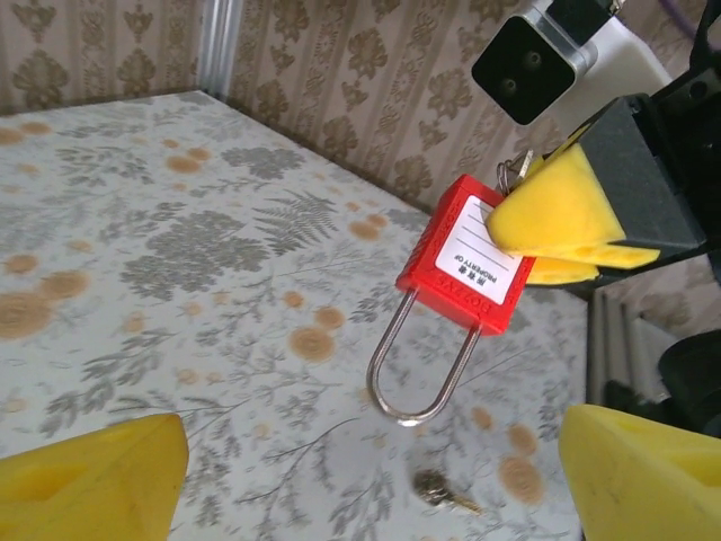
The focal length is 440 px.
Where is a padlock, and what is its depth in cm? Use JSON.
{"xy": [454, 273], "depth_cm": 14.6}
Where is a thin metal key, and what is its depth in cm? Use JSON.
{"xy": [432, 487], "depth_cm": 30.9}
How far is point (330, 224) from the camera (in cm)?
55.0
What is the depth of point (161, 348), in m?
0.329
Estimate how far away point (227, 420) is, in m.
0.303
